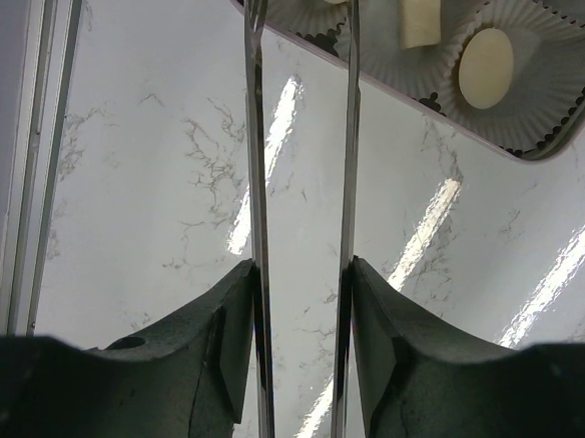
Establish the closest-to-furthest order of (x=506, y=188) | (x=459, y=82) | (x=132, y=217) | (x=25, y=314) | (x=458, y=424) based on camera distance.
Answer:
(x=458, y=424), (x=459, y=82), (x=506, y=188), (x=132, y=217), (x=25, y=314)

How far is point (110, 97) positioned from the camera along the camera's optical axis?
258mm

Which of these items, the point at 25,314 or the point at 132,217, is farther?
the point at 25,314

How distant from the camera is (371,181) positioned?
256 millimetres

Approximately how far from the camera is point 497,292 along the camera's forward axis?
0.899 feet

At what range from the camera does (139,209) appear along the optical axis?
286 mm

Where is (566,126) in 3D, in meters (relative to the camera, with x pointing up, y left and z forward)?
(0.045, -0.133, 0.184)

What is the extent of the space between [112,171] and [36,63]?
0.267 feet

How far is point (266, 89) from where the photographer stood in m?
0.243

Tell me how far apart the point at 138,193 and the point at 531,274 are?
0.281 metres

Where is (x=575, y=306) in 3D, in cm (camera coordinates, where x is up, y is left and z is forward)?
(-6.3, -20.2, 27.0)

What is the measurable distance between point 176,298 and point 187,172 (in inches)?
4.14

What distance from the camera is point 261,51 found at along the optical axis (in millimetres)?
235

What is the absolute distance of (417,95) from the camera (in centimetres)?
20.0

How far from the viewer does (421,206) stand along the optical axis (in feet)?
0.846

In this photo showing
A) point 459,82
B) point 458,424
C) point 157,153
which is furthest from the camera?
point 157,153

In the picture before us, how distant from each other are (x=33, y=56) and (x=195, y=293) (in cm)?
19.4

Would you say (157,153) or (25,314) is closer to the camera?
(157,153)

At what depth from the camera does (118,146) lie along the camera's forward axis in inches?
10.63

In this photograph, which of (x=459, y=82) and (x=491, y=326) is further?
(x=491, y=326)

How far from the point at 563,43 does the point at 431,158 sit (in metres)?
0.089

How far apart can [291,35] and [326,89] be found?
5.7 cm

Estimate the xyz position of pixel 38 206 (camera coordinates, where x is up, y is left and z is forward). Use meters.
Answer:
(0.009, 0.190, 0.298)
